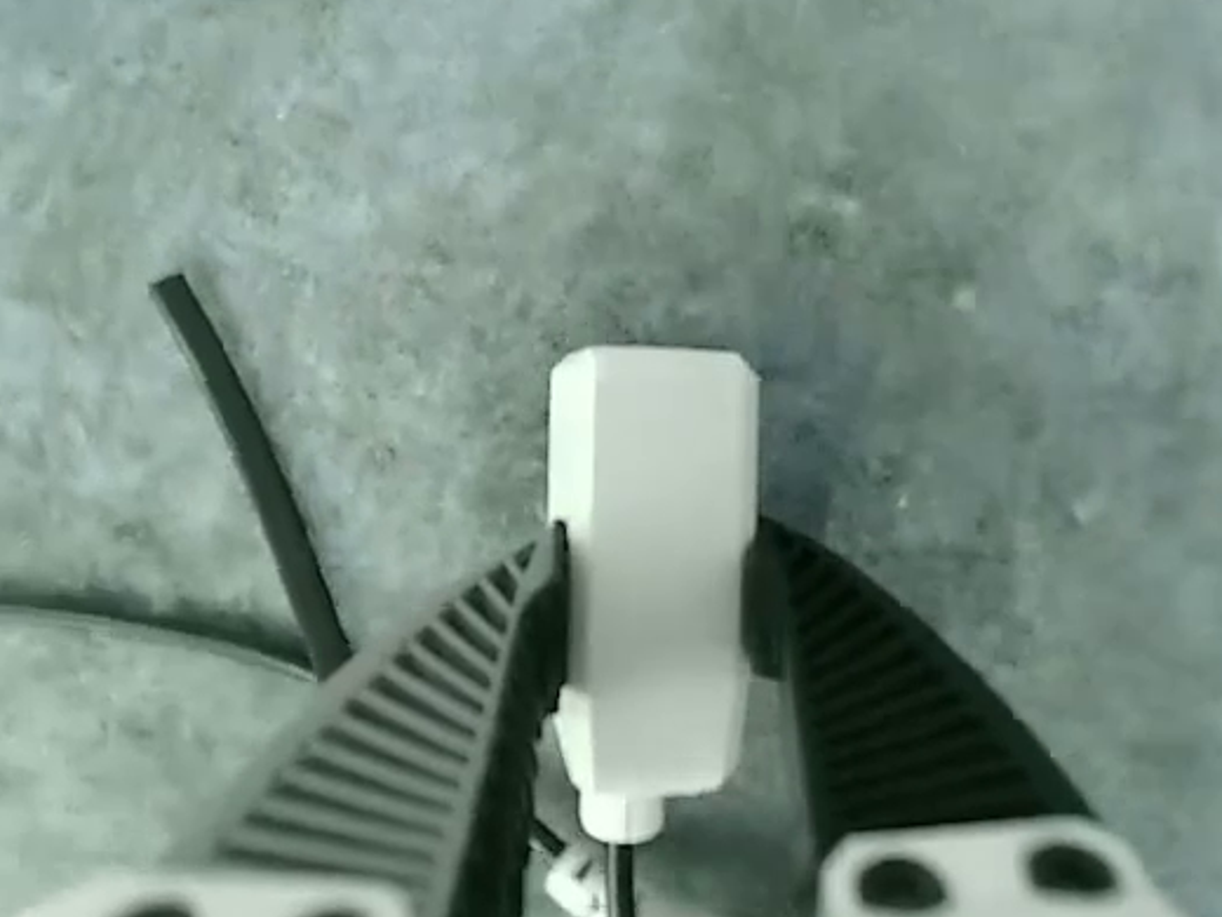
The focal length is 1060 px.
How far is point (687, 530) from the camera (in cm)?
12.0
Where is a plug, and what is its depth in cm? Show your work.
Pixel: (654, 525)
Edges: (572, 594), (746, 594)
Size in the image = 746 - 572 = 174 px
Physical size ≈ 2.0 cm
Distance = focal length * physical size / size in the image = 1060 * 2.0 / 174 = 12.2 cm
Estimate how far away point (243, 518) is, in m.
0.144
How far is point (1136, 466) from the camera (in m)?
0.135
